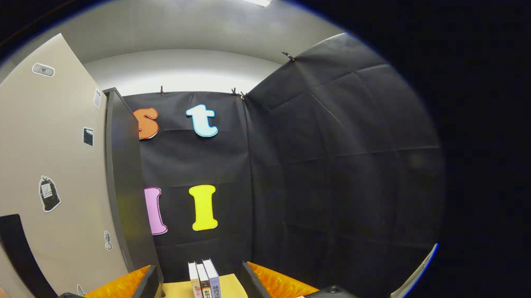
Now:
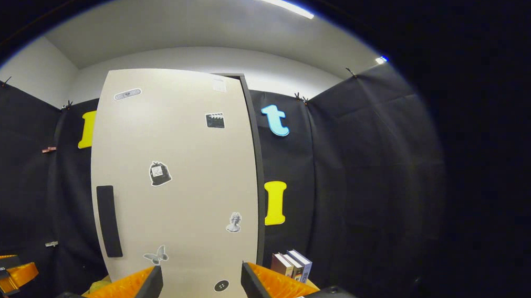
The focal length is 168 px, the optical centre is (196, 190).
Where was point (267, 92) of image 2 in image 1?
[199, 91]
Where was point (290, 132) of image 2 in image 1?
[220, 131]
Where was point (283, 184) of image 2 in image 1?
[212, 188]
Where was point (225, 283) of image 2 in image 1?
hidden
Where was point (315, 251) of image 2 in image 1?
[260, 257]
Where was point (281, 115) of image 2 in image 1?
[210, 114]
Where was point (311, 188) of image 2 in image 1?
[248, 188]
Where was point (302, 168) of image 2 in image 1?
[235, 169]
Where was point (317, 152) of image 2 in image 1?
[253, 149]
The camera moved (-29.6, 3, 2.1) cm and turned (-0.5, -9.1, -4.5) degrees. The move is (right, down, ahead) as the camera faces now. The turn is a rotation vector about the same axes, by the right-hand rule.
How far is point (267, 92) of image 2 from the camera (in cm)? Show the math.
Same point in image 1: (199, 91)
Lens distortion: too large to triangulate
Depth by eye ≈ 99.0 cm
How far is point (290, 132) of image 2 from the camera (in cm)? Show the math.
Same point in image 1: (220, 131)
Lens distortion: too large to triangulate
Depth by eye ≈ 97.1 cm
